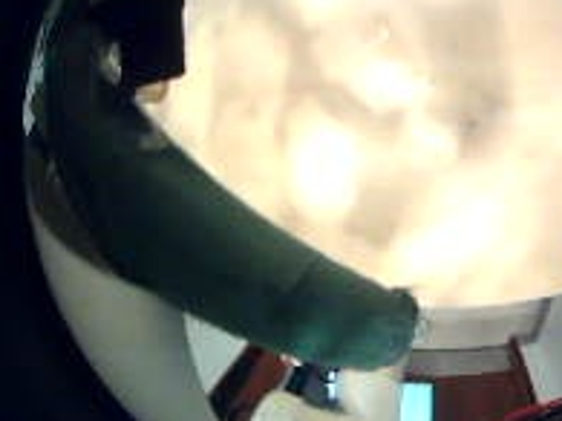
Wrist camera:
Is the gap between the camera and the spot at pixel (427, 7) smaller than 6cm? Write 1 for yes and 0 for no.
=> 0
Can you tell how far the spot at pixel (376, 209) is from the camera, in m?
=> about 0.287m
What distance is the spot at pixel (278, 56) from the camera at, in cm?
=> about 30.0cm
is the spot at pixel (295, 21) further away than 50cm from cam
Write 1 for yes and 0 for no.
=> 0
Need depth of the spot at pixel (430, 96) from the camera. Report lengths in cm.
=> about 18.7cm
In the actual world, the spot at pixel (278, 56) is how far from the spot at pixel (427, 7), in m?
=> about 0.234m
